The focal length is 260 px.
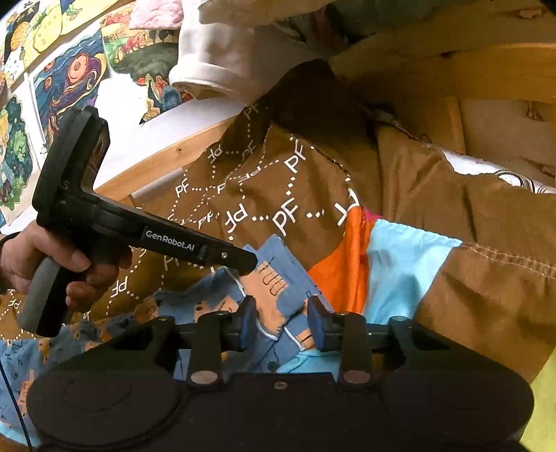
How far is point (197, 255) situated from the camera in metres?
0.169

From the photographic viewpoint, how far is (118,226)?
129 mm

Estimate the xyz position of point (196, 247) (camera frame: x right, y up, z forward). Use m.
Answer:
(-0.057, -0.005, 0.167)

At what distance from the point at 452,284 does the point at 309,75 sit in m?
0.380

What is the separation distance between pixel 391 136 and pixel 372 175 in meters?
0.053

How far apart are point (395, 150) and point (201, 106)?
481 mm

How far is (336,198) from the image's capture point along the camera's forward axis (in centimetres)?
20.1

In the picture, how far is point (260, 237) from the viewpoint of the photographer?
26.3 centimetres

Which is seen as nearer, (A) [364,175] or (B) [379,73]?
(A) [364,175]

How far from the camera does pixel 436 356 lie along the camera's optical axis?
6.0 cm

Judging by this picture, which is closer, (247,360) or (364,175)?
(247,360)

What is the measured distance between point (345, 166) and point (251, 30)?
225mm

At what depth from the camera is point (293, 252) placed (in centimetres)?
22.1

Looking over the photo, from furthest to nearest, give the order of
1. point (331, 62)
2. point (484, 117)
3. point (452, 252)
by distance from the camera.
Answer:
1. point (331, 62)
2. point (484, 117)
3. point (452, 252)

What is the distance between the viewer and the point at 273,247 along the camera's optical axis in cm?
23.6

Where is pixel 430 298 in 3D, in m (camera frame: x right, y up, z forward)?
(0.062, -0.024, 0.094)

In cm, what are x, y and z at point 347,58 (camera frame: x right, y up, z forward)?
(11.8, 32.8, 37.4)

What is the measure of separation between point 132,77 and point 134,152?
194 millimetres

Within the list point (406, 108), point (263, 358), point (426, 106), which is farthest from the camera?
point (406, 108)

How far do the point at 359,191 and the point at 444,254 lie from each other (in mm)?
110

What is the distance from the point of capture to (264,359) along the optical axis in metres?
0.154

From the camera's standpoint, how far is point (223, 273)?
248 millimetres

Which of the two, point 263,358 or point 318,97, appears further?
point 318,97
